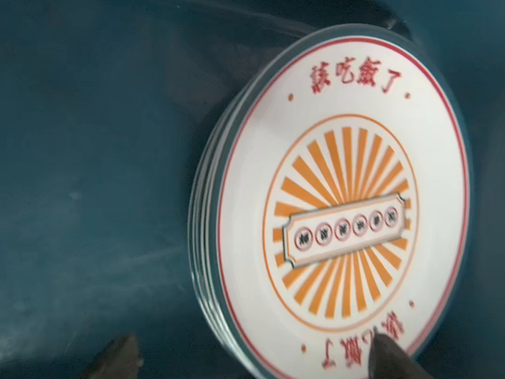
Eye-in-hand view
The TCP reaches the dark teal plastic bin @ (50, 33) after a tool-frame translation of 8.7 cm to the left, 7.6 cm up and 9.1 cm forward.
